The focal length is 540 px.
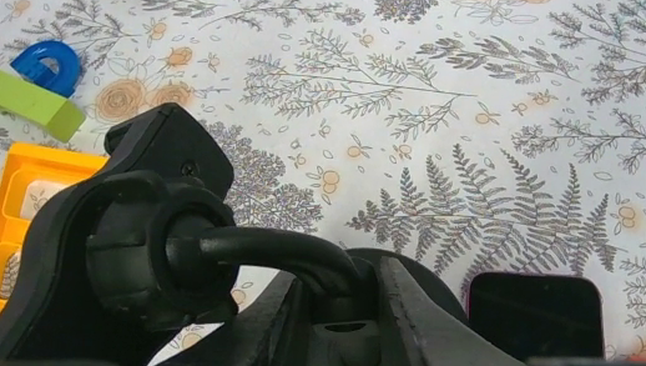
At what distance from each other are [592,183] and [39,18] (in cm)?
45.5

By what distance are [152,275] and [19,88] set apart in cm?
36.9

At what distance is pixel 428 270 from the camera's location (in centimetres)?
30.8

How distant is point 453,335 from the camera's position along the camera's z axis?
89 millimetres

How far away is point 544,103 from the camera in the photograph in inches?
13.98

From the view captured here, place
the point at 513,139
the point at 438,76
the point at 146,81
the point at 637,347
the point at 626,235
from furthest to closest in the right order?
the point at 146,81
the point at 438,76
the point at 513,139
the point at 626,235
the point at 637,347

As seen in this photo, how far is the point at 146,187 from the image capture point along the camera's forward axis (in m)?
0.102

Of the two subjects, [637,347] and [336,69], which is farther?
[336,69]

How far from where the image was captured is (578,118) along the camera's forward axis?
0.346m

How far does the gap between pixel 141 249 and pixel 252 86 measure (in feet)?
1.032

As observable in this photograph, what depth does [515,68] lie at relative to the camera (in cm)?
37.2

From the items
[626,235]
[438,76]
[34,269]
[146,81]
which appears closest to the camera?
[34,269]

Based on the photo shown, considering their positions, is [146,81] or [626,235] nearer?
[626,235]

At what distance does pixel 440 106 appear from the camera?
367 millimetres

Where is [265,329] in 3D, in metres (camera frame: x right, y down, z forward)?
(-0.010, 0.025, 0.093)

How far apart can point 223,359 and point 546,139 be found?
12.29 inches

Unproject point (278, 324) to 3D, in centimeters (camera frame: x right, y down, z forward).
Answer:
(-0.8, 2.6, 9.7)

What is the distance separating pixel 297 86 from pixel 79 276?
1.013 ft

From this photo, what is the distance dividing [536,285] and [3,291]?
0.330 m

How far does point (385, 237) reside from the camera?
32.9cm

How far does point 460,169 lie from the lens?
34.2 cm

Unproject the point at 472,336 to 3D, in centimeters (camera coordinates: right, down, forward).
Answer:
(2.5, 2.6, 8.9)
